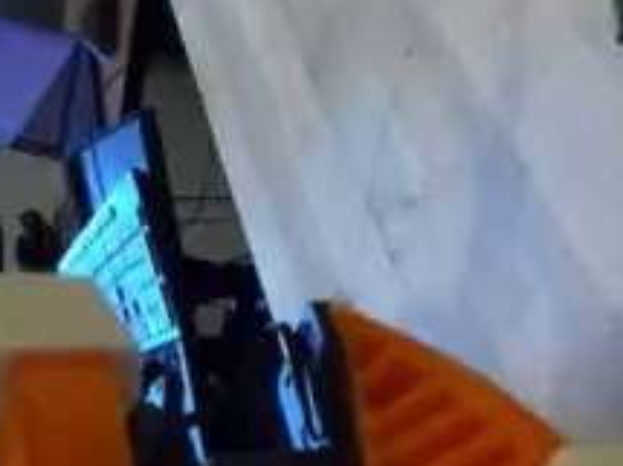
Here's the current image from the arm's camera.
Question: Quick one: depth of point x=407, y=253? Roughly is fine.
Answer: 44 centimetres

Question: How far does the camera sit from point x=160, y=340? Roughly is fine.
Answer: 76 centimetres

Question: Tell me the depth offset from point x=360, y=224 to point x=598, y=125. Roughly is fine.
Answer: -16 centimetres

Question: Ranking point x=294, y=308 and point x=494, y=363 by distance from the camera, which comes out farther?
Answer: point x=294, y=308

